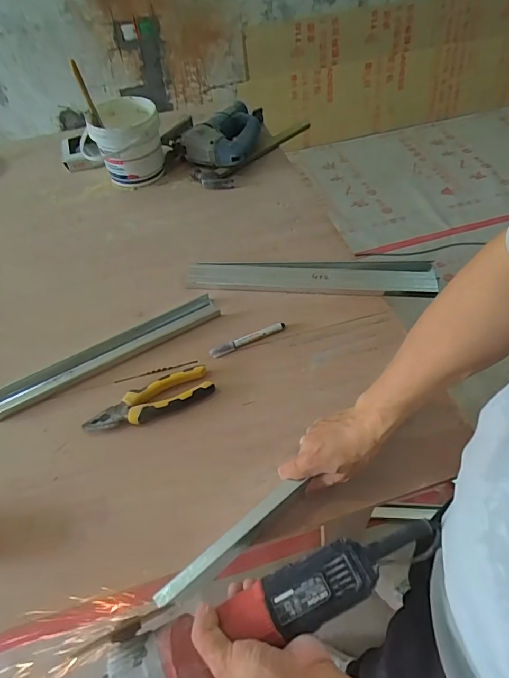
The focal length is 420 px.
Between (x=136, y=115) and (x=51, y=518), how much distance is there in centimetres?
82.9

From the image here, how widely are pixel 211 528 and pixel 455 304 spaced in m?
0.388

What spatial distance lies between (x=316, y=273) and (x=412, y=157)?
191.8cm

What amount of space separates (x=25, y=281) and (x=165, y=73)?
1.494 m

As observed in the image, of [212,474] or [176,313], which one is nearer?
[212,474]

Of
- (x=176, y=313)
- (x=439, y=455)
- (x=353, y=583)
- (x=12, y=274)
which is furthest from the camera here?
(x=12, y=274)

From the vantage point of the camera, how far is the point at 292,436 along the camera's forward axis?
591mm

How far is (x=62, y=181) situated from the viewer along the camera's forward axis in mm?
990

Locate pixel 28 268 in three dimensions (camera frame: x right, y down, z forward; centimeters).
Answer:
(-44.9, -14.0, 83.4)

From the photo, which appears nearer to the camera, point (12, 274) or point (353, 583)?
point (353, 583)

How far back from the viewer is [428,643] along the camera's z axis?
485mm

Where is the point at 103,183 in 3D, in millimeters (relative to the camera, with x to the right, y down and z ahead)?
(-345, -355, 958)

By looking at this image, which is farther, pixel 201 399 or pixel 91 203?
pixel 91 203

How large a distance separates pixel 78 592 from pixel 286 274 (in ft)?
1.854

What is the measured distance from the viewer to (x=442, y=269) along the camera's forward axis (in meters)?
1.749

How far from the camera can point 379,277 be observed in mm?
743

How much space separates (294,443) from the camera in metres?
0.585

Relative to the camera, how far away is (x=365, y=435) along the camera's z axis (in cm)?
48.2

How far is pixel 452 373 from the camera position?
0.430 m

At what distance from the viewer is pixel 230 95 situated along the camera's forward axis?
204.9 cm

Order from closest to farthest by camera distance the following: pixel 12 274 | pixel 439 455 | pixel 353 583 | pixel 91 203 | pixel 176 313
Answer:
pixel 353 583
pixel 439 455
pixel 176 313
pixel 12 274
pixel 91 203

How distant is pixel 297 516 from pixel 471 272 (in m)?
0.347

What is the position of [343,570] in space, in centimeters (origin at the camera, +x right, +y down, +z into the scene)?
(8.0, 21.0, 37.9)
